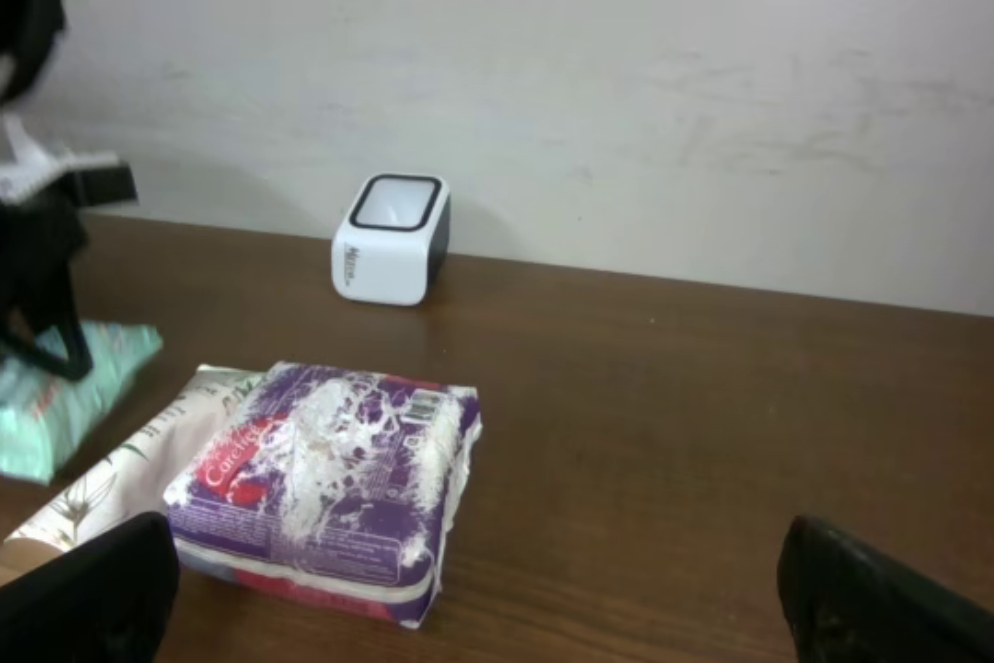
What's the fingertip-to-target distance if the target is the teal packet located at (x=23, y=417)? 33.7cm
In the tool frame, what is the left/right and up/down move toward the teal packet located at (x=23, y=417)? left 24.7cm; down 10.8cm
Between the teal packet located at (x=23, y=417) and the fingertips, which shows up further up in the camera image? the teal packet located at (x=23, y=417)
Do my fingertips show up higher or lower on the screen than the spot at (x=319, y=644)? higher
